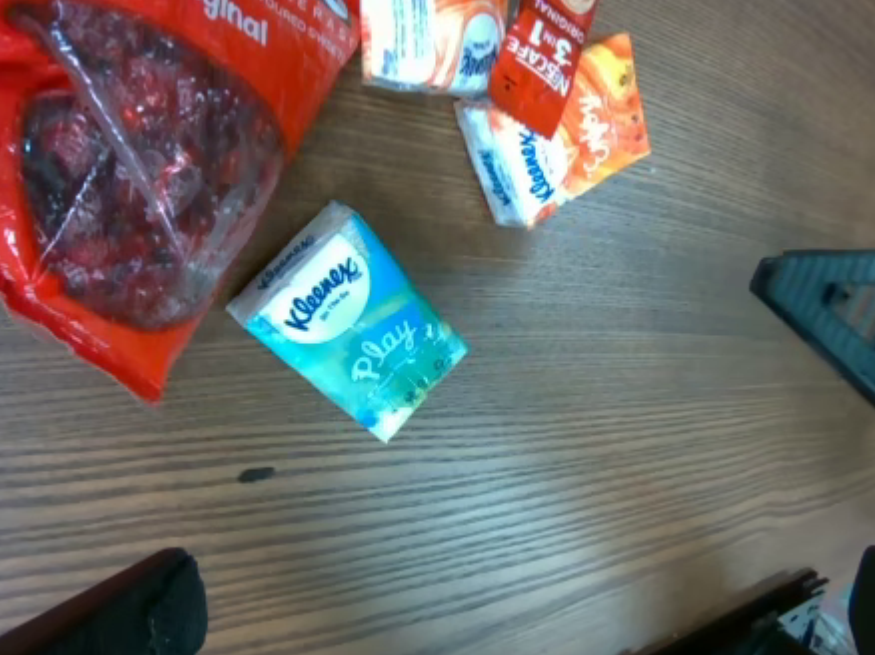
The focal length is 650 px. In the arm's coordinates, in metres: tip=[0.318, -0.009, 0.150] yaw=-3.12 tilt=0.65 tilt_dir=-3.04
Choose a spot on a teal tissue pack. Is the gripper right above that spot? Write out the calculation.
Teal tissue pack: pixel (352, 320)
Spot straight below the gripper: (244, 312)
Offset right in the picture ≈ 0.032 m
Offset up in the picture ≈ -0.007 m
Picture right, in the arm's axes = (cos(yaw), sin(yaw)) = (cos(-3.12), sin(-3.12)) = (-1.000, -0.022)
Picture up, in the arm's axes = (-sin(yaw), cos(yaw)) = (0.022, -1.000)
Move = offset right × picture right + offset up × picture up = 0.032 × (-1.000, -0.022) + (-0.007) × (0.022, -1.000) = (-0.032, 0.006) m
Target = tip + move = (0.318, -0.009) + (-0.032, 0.006) = (0.286, -0.003) m
Length of the move = √((-0.032)² + 0.006²) = 0.033 m
Lined up (within 0.02 m)? 0.033 ≥ 0.02, so no
